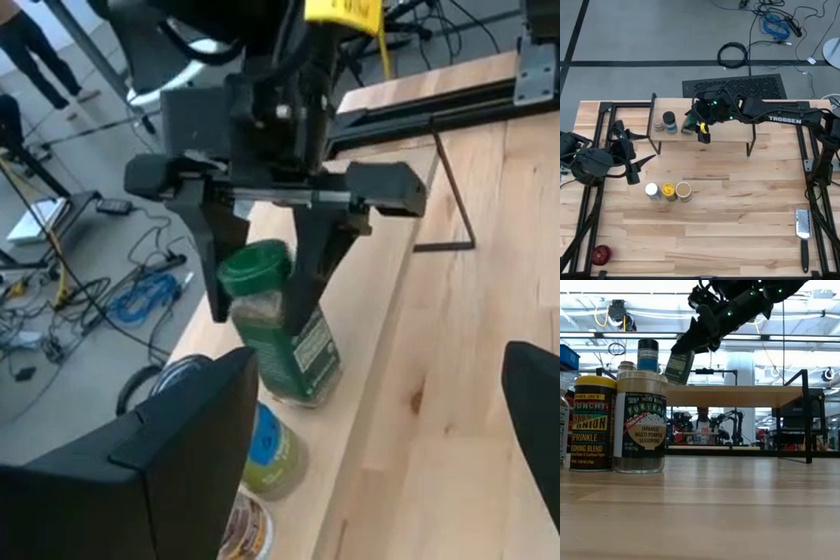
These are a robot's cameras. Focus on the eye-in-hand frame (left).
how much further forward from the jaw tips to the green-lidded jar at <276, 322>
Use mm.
Around 174 mm forward.

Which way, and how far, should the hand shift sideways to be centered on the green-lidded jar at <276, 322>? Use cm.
Just about 4.8 cm to the left.

